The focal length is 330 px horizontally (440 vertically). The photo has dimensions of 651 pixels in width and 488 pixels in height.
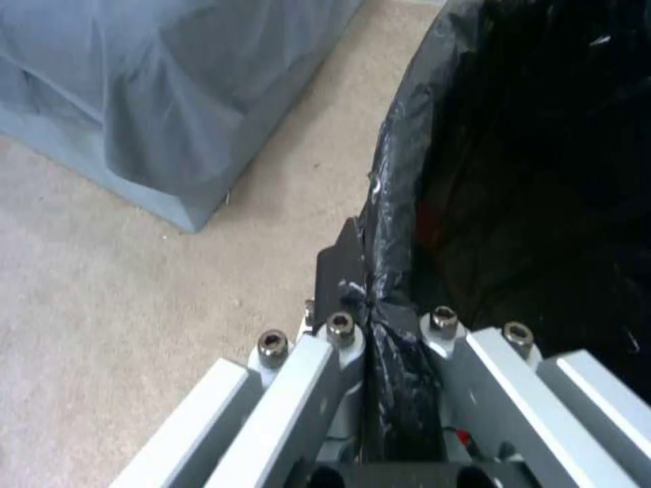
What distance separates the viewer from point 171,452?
65mm

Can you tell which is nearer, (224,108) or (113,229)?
(224,108)

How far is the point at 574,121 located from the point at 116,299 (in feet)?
2.033

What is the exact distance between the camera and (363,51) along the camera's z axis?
824mm

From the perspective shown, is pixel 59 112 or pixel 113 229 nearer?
pixel 59 112

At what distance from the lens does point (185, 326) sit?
1.668 feet

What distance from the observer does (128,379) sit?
0.476 meters

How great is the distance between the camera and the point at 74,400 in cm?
47.0

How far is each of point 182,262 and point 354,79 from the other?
19.18 inches

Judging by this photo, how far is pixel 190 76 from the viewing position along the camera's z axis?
16.38 inches

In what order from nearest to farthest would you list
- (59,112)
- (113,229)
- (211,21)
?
(211,21), (59,112), (113,229)

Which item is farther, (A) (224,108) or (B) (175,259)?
(B) (175,259)

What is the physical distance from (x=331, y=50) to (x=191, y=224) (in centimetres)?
50.3

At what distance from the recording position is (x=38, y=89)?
0.483 m

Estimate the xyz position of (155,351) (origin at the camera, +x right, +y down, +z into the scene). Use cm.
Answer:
(-25.3, 11.7, 49.3)

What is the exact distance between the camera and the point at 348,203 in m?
0.589

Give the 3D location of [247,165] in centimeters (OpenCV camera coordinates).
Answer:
(-15.7, -12.5, 67.2)

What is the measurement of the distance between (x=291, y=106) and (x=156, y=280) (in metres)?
0.398

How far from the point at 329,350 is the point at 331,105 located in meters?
0.698

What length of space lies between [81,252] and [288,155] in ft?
1.351

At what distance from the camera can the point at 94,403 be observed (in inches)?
18.25

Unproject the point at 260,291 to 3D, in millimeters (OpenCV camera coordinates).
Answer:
(-102, 53, 523)

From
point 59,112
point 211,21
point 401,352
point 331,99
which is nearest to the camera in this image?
point 401,352
